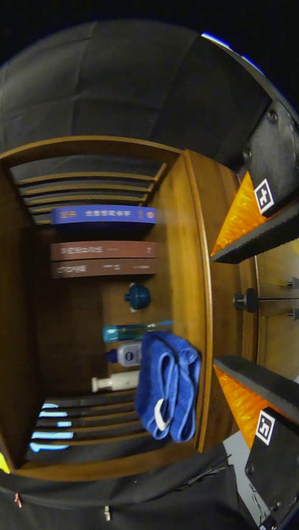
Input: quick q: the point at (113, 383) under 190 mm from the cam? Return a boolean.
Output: false
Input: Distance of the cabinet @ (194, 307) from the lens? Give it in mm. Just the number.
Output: 308
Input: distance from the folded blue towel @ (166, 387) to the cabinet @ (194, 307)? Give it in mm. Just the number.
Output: 141
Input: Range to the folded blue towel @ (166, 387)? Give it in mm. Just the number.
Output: 286
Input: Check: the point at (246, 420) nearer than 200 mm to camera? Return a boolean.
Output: true
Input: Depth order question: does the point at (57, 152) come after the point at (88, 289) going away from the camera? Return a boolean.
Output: false
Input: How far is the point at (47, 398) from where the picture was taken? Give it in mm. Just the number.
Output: 422
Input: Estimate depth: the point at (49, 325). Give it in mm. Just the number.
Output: 521
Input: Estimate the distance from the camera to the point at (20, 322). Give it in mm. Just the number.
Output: 360
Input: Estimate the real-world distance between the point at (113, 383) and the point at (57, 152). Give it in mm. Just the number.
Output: 519
